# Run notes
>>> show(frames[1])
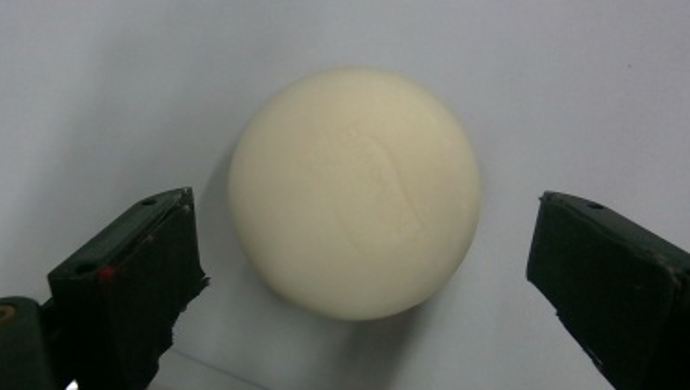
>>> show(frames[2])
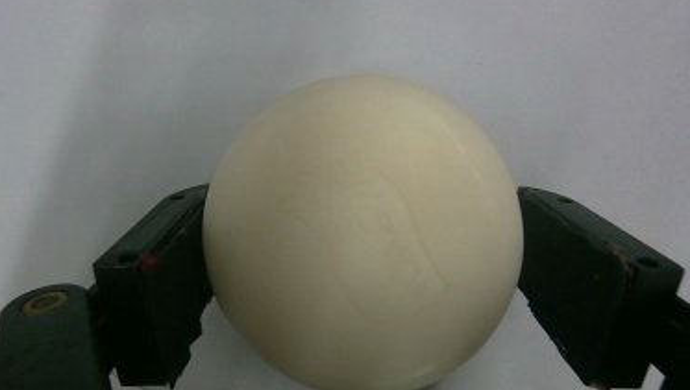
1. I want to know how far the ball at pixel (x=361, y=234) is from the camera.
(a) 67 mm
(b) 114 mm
(a)
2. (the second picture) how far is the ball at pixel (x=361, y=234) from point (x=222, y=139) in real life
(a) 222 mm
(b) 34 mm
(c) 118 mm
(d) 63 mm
(d)
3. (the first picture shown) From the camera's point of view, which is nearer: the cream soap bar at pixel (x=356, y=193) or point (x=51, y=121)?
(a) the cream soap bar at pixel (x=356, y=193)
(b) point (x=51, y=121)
(a)
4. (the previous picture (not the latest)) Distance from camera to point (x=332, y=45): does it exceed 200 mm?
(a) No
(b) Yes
(a)
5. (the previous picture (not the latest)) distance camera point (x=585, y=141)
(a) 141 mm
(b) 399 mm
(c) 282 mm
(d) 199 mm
(a)
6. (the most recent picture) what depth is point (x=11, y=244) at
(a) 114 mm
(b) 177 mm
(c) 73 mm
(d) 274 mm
(a)
